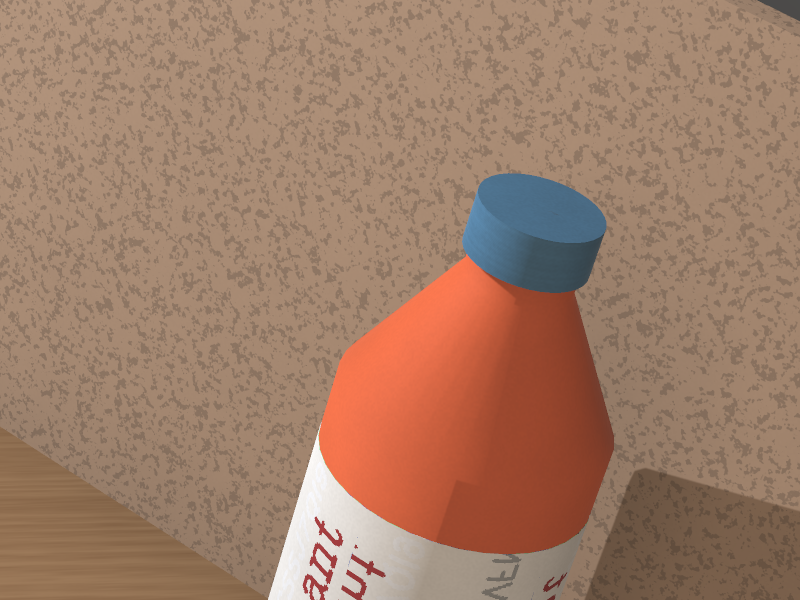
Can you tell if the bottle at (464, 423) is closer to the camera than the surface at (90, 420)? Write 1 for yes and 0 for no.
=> 1
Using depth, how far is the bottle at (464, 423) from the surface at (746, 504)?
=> My estimate is 0.095 meters.
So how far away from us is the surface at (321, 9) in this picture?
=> The camera is 0.683 meters from the surface at (321, 9).
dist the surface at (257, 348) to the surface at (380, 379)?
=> That's roughly 0.124 meters.
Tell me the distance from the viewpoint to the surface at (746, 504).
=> I'd estimate 0.657 meters.
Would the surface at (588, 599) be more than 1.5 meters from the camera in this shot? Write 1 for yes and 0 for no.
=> 0
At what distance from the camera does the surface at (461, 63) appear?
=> Looks like 0.664 meters.
